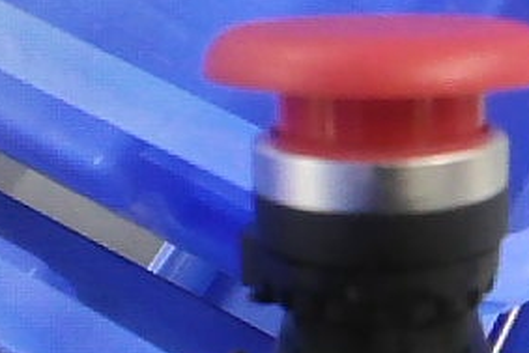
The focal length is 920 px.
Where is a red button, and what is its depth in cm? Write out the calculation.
Position in the image: (371, 86)
Edges: (242, 86), (522, 86)
Size in pixels = 522 - 242 = 280 px
True size ≈ 2.9 cm
Distance from the camera = focal length × true size / size in pixels = 920 × 2.9 / 280 = 9.5 cm
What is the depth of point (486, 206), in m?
0.102
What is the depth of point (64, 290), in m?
0.195
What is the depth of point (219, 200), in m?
0.241
